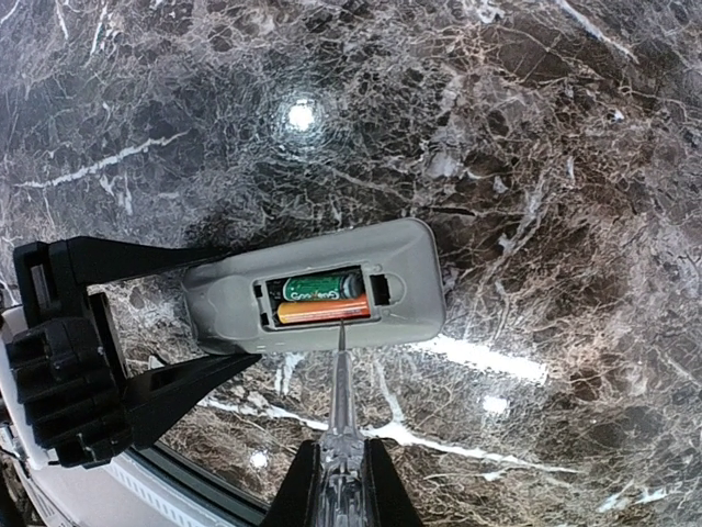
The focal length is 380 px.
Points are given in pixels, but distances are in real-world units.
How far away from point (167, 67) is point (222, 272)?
0.420 ft

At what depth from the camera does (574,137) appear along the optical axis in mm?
123

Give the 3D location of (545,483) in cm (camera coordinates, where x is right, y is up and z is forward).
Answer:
(10.9, -11.6, 15.6)

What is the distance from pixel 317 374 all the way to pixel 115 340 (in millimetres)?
111

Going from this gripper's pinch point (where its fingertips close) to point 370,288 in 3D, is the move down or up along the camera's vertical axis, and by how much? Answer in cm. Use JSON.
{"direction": "up", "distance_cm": 4.3}

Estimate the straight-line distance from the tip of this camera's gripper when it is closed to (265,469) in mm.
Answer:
165

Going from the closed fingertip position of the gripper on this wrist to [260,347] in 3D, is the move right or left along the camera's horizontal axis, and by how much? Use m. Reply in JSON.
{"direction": "left", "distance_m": 0.038}

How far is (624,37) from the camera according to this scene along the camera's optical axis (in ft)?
0.34

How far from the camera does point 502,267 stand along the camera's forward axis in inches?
5.71

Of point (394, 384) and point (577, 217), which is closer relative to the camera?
point (577, 217)

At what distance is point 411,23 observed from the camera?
13.5 cm

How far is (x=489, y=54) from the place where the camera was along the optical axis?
0.13 meters

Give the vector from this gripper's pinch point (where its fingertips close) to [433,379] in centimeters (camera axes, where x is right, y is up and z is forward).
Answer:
(4.3, -0.2, 7.3)

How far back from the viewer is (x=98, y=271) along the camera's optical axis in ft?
0.44

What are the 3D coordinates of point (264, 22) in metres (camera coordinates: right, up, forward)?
(-0.038, 0.120, 0.157)

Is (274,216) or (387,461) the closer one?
(387,461)

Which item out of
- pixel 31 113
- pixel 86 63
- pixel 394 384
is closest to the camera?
pixel 394 384

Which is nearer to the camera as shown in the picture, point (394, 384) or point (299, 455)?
point (299, 455)

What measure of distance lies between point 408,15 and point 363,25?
0.02 meters

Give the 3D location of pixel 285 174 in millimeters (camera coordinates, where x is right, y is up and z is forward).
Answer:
(-26, 42, 172)

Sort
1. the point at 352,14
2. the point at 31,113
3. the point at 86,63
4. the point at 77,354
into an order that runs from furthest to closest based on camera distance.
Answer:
the point at 31,113 > the point at 86,63 > the point at 352,14 > the point at 77,354

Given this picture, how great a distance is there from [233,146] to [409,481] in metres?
0.20

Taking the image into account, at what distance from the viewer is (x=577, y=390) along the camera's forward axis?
142mm

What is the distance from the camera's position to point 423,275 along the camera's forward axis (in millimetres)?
137

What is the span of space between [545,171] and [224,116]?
6.03 inches

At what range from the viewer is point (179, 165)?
7.65 inches

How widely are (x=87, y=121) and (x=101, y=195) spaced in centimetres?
6.0
